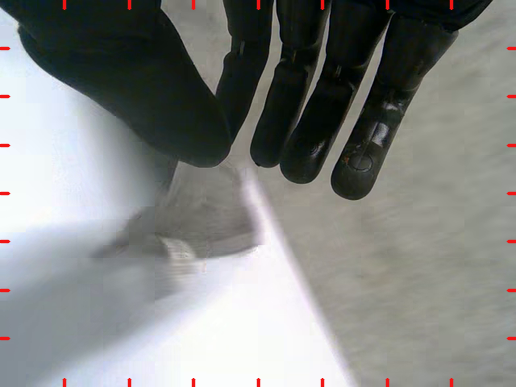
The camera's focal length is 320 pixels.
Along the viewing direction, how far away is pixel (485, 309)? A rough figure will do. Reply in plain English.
Maybe 48 cm.
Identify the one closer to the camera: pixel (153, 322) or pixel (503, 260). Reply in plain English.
Pixel (153, 322) is nearer.
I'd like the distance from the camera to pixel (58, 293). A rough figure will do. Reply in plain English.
It's roughly 24 cm from the lens.
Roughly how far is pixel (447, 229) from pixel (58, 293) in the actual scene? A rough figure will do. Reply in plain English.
Approximately 53 cm.
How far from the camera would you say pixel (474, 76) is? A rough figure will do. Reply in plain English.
It's 49 cm away.
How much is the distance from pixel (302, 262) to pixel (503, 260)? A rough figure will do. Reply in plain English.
Roughly 31 cm.
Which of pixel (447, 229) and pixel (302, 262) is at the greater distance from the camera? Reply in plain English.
Pixel (302, 262), I'd say.
